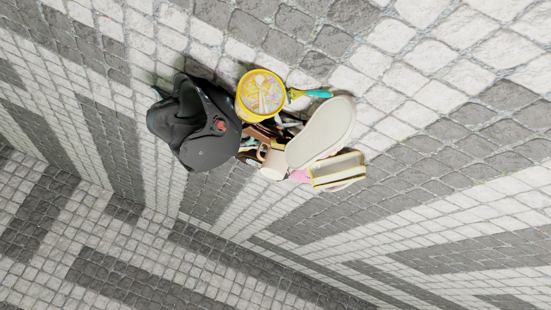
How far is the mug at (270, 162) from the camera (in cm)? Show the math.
Edges: (261, 143), (282, 179)
Physical size ~ 13.2 cm
Size in pixels = sqrt((282 - 261)**2 + (179 - 143)**2) = 42 px
Focal length ~ 390 px
Distance from the camera = focal length * physical size / size in pixels = 390 * 13.2 / 42 = 122.6 cm
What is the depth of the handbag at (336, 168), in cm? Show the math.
Edges: (310, 180), (365, 166)
Physical size ~ 16.9 cm
Size in pixels = sqrt((365 - 310)**2 + (180 - 166)**2) = 57 px
Distance from the camera = focal length * physical size / size in pixels = 390 * 16.9 / 57 = 115.6 cm
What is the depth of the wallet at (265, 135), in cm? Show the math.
Edges: (243, 126), (283, 137)
Physical size ~ 12.2 cm
Size in pixels = sqrt((283 - 243)**2 + (137 - 126)**2) = 41 px
Distance from the camera = focal length * physical size / size in pixels = 390 * 12.2 / 41 = 116.0 cm
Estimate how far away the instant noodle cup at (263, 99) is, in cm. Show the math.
Edges: (260, 68), (260, 122)
Physical size ~ 13.1 cm
Size in pixels = 122 - 68 = 54 px
Distance from the camera = focal length * physical size / size in pixels = 390 * 13.1 / 54 = 94.6 cm
